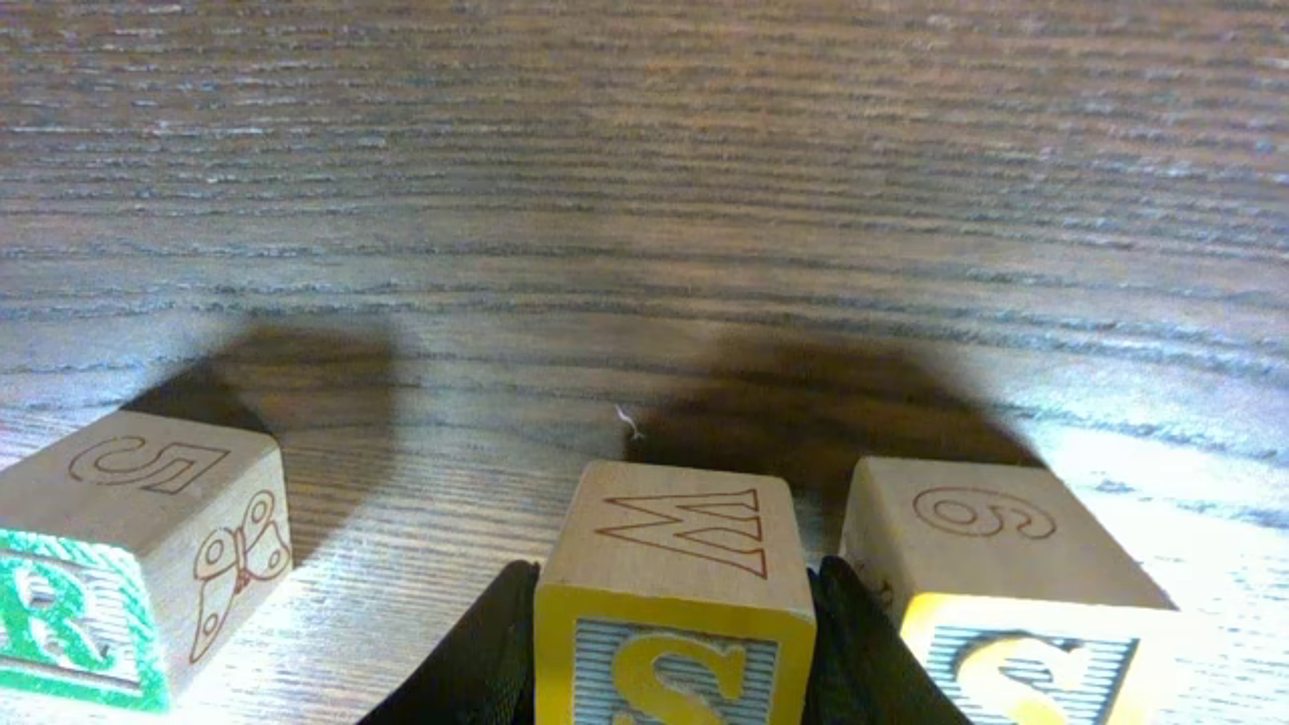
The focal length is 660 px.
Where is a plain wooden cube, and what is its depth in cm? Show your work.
Pixel: (673, 611)
Endpoints: (536, 593), (808, 593)
Span in pixels = 808 - 536 = 272 px
Actual span ≈ 3.0 cm
Distance = focal length × actual span / span in pixels = 660 × 3.0 / 272 = 7.3 cm
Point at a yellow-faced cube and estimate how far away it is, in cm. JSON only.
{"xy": [1036, 621], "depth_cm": 7.3}
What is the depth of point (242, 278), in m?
0.10
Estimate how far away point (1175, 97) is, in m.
0.08
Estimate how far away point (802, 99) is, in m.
0.08
